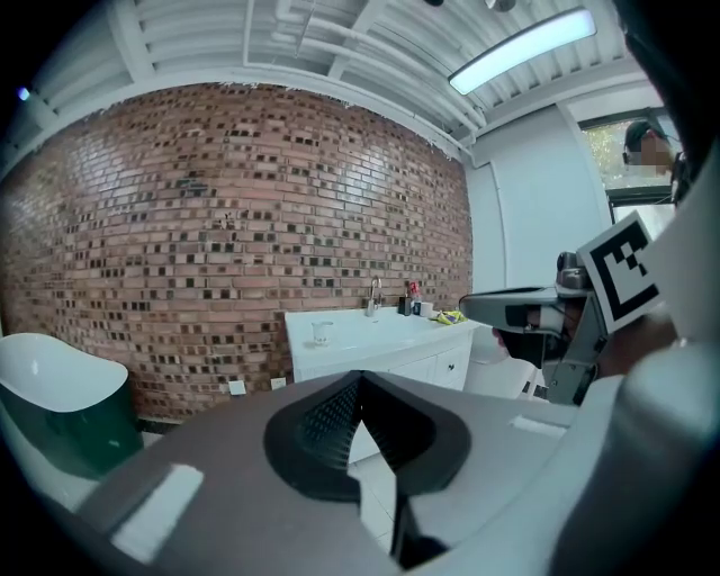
the surface at x=470, y=381 vs the cup at x=322, y=332 farther: The surface at x=470, y=381
the surface at x=501, y=316 distance to camera: 13 cm
depth reading for the surface at x=392, y=258: 120 cm
farther target (the surface at x=486, y=390, the surface at x=475, y=155): The surface at x=475, y=155
line length the surface at x=307, y=389 to the cup at x=322, y=332: 49 cm
the surface at x=307, y=389 observed depth: 8 cm
